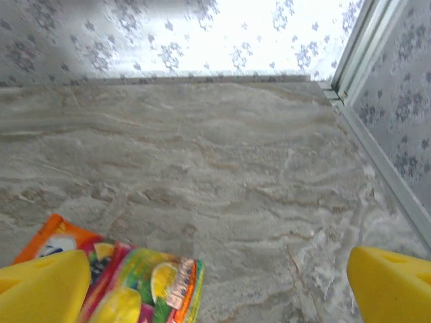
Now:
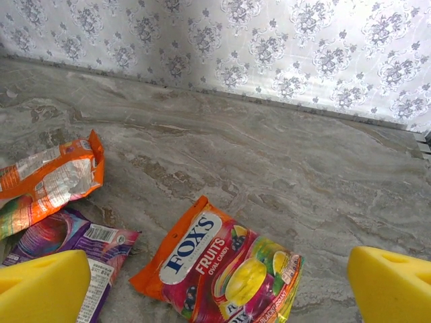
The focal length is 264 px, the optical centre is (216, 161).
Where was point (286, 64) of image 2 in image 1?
[157, 27]
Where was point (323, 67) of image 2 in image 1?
[201, 23]
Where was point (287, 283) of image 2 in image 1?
[178, 307]
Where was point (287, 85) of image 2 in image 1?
[168, 54]
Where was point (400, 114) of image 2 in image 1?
[299, 63]
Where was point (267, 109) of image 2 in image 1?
[152, 87]
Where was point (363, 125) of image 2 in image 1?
[265, 83]
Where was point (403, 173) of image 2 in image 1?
[313, 125]
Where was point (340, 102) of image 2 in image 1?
[234, 63]
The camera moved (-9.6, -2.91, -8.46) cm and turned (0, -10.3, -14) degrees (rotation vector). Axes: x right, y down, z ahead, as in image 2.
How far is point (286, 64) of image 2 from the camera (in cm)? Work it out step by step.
Same point in image 1: (157, 27)
Lens distortion: small
With the camera's turn undone = (157, 27) rotated by (0, 10.3, 14) degrees = (238, 24)
Parallax in x = 238 - 286 = -48 px
Pixels from centre = 238 - 216 = 22 px
Depth = (focal length × move right - pixels from centre × move ahead) / parallax = (264 × (-9.6) - 22 × (-8.46)) / (-48) = (-2534.4 - (-186.12)) / (-48) = -2348.28 / (-48) = 48.9 cm
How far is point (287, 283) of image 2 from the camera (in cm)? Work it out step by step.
Same point in image 1: (178, 307)
Lens distortion: small
With the camera's turn undone = (178, 307) rotated by (0, 10.3, 14) degrees = (192, 296)
Parallax in x = 192 - 287 = -95 px
Pixels from centre = 192 - 216 = -24 px
Depth = (focal length × move right - pixels from centre × move ahead) / parallax = (264 × (-9.6) - (-24) × (-8.46)) / (-95) = (-2534.4 - 203.04) / (-95) = -2737.44 / (-95) = 28.8 cm
